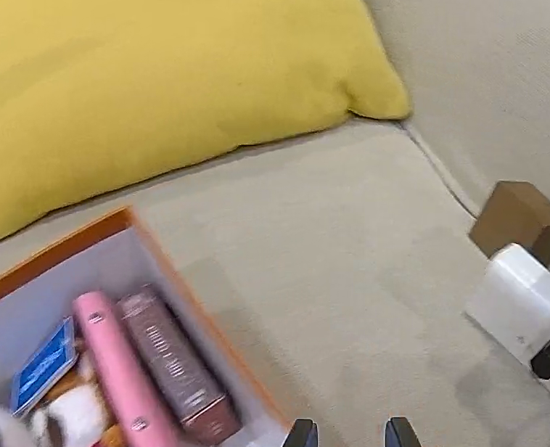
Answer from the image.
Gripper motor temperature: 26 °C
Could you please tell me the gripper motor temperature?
The gripper motor temperature is 26 °C.

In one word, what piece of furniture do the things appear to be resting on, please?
Sofa

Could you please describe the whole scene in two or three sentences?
A yellow cushion rests on a light beige upholstered seat. In the lower left is an open box with an orange rim, holding a pink item, a dark reddish-brown box, a blue card and what looks like a plush toy. A brown block-like object and a white object sit at the right edge, and two dark gripper tips show at the bottom.

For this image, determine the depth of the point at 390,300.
about 15.0 in

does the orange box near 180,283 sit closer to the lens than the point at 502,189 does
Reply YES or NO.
YES

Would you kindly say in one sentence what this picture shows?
The picture shows a gripper's view of a beige upholstered seat with a yellow cushion, an open box of assorted items, and a brown and a white object off to the right.

